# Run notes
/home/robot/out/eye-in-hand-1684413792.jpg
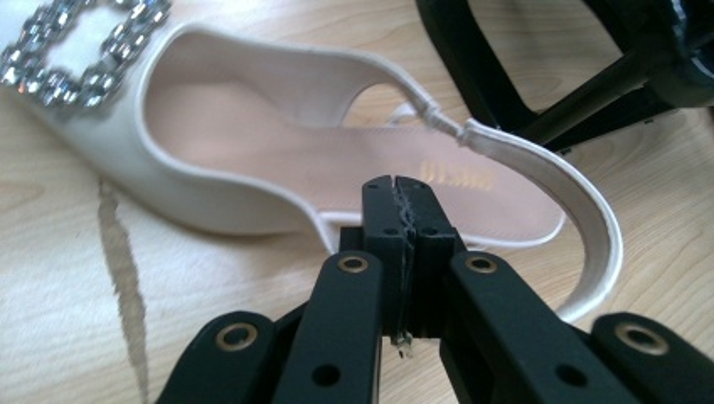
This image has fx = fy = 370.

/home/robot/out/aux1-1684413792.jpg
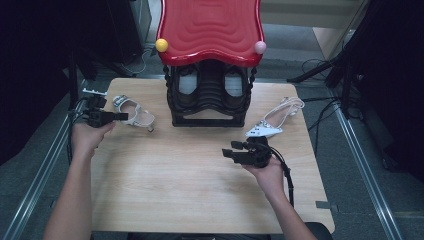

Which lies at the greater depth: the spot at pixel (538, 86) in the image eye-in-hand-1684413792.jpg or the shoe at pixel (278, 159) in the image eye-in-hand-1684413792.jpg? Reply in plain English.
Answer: The spot at pixel (538, 86) in the image eye-in-hand-1684413792.jpg is farther.
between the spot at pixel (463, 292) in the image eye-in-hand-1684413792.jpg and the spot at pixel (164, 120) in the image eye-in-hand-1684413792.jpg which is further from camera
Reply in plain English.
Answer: The spot at pixel (164, 120) in the image eye-in-hand-1684413792.jpg, I'd say.
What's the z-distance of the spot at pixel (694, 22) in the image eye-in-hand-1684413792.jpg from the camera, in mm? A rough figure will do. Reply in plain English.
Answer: 146 mm.
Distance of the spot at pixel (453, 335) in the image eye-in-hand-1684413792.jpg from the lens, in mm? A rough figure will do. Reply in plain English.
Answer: That's 78 mm.
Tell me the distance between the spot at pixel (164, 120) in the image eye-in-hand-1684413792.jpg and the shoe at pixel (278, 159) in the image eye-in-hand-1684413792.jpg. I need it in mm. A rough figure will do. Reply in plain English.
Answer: Approximately 51 mm.
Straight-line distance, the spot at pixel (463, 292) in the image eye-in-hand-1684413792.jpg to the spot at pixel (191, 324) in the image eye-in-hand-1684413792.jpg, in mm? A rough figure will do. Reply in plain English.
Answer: Estimated: 119 mm.
